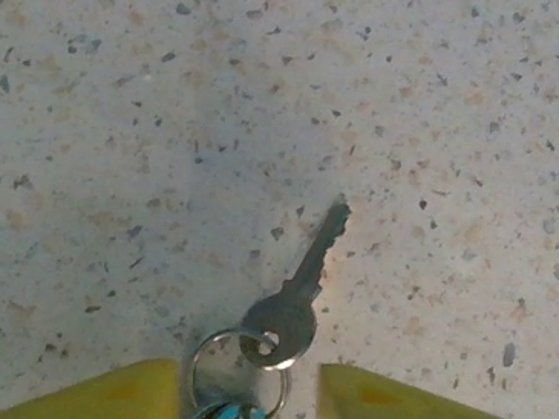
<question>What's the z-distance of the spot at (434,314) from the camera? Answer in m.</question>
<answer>0.141 m</answer>
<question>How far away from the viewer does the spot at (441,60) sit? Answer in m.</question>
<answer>0.147 m</answer>
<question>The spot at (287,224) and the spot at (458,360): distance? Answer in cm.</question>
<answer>5.2 cm</answer>
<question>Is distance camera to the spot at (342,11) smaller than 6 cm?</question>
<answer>no</answer>
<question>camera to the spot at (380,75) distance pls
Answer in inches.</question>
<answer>5.6 in</answer>
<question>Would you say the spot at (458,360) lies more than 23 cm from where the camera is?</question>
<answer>no</answer>
